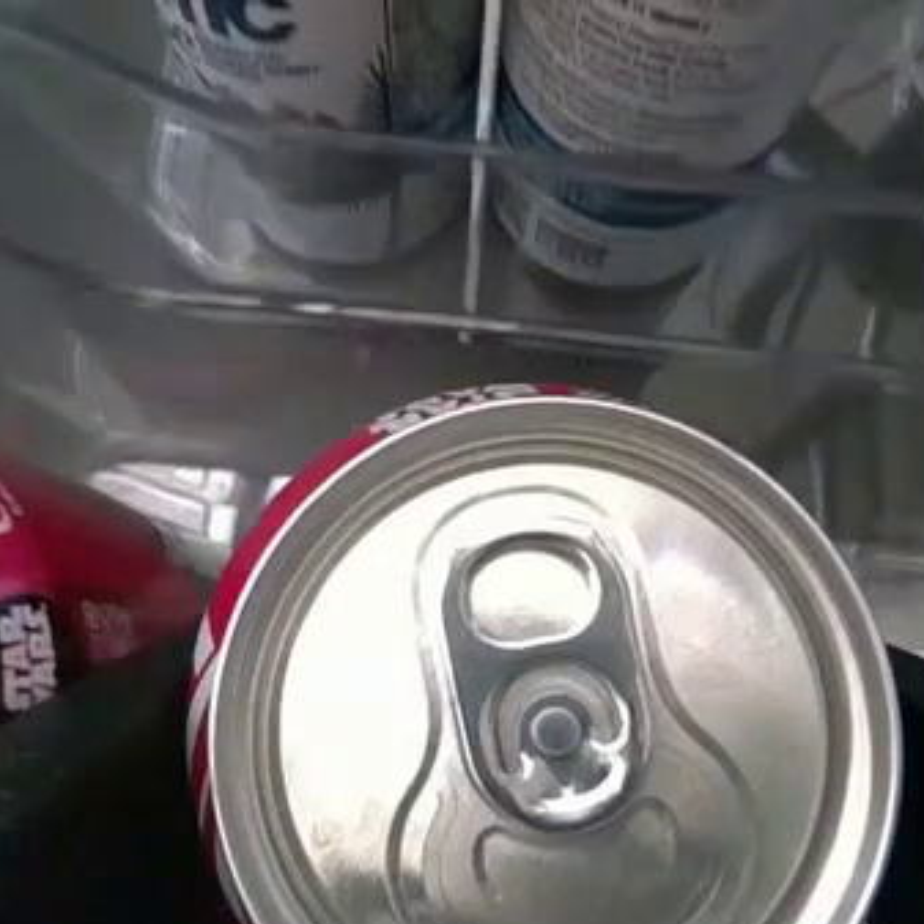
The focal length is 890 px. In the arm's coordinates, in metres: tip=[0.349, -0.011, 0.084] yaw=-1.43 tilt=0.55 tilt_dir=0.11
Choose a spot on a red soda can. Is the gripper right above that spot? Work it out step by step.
Red soda can: pixel (546, 725)
Where the gripper would land: (526, 657)
Offset right in the image ≈ -0.002 m
Offset up in the image ≈ -0.007 m
Image right, in the arm's axes = (cos(yaw), sin(yaw)) = (cos(-1.43), sin(-1.43)) = (0.140, -0.990)
Image up, in the arm's axes = (-sin(yaw), cos(yaw)) = (0.990, 0.140)
Move = offset right * image right + offset up * image up = -0.002 * (0.140, -0.990) + (-0.007) * (0.990, 0.140) = (-0.007, 0.001) m
Goal = tip + move = (0.349, -0.011) + (-0.007, 0.001) = (0.342, -0.010) m
Length of the move = sqrt((-0.007)^2 + 0.001^2) = 0.007 m
Lined up (within 0.02 m)? 0.007 < 0.02, so yes
